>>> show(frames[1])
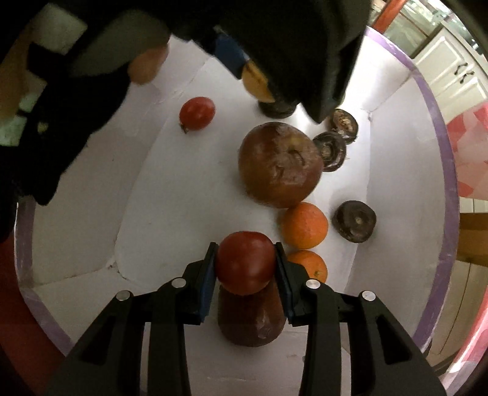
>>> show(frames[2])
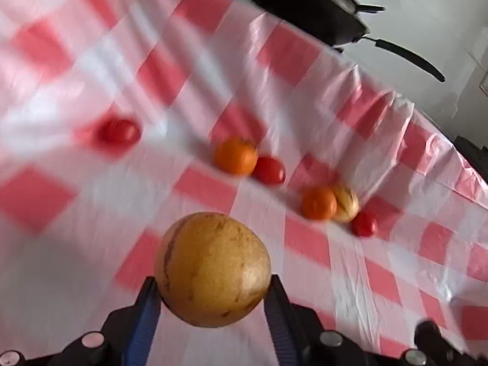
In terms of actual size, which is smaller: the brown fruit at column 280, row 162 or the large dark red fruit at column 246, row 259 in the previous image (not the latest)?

The large dark red fruit.

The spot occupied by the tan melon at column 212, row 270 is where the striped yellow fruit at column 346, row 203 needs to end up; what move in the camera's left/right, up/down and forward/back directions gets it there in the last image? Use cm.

Left by 15.5 centimetres; down by 3.0 centimetres; back by 22.2 centimetres.

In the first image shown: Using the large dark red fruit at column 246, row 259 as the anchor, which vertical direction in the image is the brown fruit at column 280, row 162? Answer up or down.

Up.

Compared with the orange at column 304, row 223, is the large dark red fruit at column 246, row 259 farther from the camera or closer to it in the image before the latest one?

Closer.

